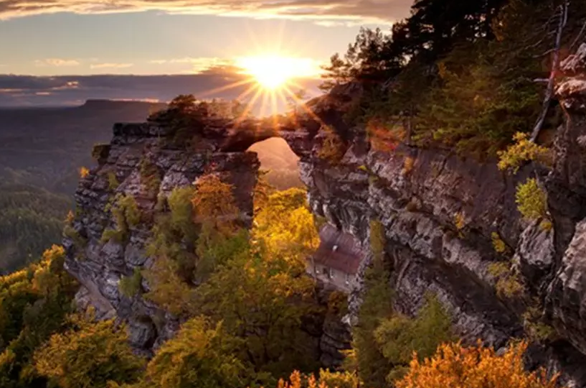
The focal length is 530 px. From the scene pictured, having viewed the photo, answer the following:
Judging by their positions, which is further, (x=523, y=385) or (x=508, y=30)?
(x=508, y=30)

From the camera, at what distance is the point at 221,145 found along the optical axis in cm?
5022

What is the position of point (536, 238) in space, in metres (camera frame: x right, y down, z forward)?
(7.03, 1.33, 15.76)

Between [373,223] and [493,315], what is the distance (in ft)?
36.2

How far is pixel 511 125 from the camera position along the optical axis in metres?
20.3

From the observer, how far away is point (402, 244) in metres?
27.0

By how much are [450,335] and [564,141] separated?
933 centimetres

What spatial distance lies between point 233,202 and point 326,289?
1154 cm

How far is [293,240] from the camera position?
4259 cm

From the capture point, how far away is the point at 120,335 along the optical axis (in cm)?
3606

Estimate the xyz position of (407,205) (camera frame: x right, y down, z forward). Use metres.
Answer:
(5.74, 0.63, 27.12)

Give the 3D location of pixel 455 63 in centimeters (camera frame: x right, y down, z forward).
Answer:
(805, -647, 2760)

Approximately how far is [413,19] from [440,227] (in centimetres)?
1742

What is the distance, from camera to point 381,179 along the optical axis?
30.9 metres

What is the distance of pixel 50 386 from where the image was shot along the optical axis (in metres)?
39.4

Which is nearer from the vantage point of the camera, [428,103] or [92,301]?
[428,103]

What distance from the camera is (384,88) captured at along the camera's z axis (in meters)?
35.7

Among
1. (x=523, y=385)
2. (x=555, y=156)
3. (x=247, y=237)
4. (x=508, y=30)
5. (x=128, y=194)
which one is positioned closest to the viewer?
(x=523, y=385)

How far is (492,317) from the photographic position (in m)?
19.5

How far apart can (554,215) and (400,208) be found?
45.6ft

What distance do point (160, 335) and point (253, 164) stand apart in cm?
1742

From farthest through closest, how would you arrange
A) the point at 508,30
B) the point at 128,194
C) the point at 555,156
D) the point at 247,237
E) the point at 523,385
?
the point at 128,194, the point at 247,237, the point at 508,30, the point at 555,156, the point at 523,385
